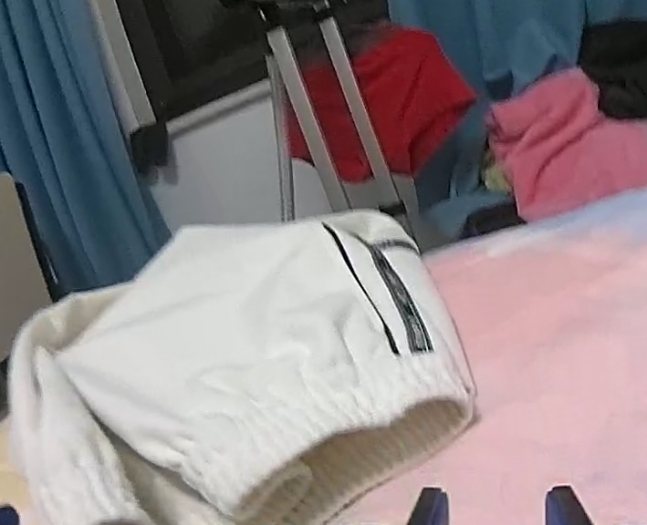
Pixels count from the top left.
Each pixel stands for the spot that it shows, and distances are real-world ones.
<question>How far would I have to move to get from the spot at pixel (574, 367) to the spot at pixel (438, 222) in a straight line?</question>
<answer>1.0 meters</answer>
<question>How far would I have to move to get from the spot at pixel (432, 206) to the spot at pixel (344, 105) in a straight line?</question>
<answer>0.3 meters</answer>
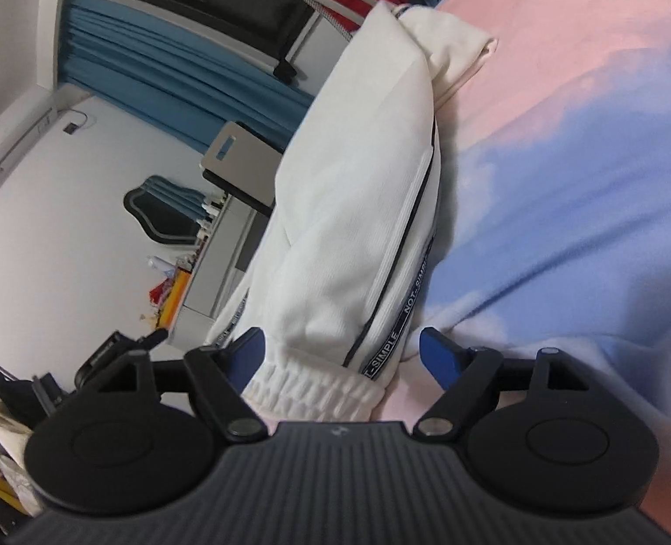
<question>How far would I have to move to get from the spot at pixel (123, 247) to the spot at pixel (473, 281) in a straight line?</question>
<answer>2.0 meters</answer>
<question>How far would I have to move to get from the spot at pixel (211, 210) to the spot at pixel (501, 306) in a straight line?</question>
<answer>1.8 meters</answer>
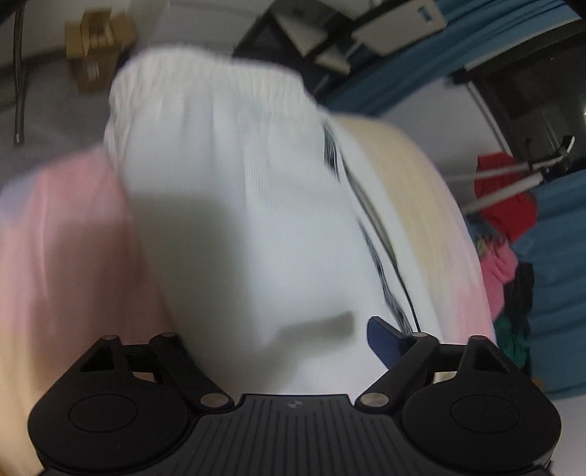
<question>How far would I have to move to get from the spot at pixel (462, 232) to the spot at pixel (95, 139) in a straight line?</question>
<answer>1.1 meters</answer>
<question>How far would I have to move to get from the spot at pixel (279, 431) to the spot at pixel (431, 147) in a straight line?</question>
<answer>1.8 meters</answer>
